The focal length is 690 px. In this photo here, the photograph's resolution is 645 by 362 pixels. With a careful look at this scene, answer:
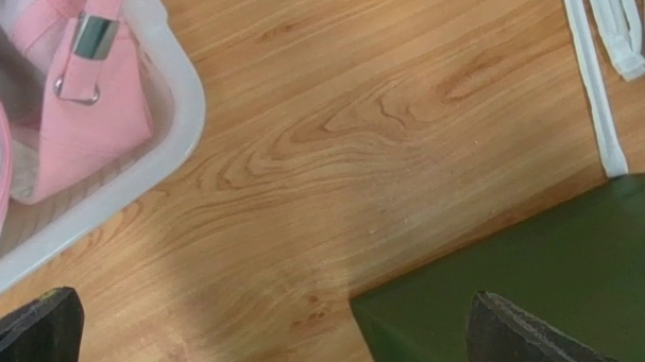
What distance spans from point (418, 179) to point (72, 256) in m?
0.225

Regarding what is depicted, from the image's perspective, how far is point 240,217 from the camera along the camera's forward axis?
0.435 m

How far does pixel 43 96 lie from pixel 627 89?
376 millimetres

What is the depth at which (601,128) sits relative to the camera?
1.567ft

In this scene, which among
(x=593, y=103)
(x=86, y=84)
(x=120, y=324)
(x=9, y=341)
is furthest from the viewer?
(x=593, y=103)

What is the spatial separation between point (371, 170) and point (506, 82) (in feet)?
0.358

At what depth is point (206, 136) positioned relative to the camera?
1.423 ft

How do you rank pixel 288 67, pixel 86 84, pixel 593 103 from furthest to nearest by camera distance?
pixel 593 103 → pixel 288 67 → pixel 86 84

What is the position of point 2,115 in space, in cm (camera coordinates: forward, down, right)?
(31.7, -3.1, -15.1)

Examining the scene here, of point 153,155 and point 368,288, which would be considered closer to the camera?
point 153,155

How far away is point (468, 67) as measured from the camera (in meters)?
0.467

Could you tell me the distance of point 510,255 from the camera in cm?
40.2

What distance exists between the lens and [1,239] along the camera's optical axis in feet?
1.077

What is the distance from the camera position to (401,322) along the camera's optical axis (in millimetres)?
368

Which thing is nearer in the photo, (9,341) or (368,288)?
(9,341)

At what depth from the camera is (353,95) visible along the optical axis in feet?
1.482

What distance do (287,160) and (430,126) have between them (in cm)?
9.7

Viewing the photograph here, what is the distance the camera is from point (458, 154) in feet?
1.516

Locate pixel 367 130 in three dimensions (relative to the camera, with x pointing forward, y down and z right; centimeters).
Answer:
(45.2, -3.2, 2.8)

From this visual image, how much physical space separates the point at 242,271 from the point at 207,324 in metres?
0.040

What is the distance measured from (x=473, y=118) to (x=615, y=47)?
10.9 centimetres

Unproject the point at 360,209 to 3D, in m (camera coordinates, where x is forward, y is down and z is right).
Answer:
(0.448, 0.019, 0.024)

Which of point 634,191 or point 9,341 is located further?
point 634,191
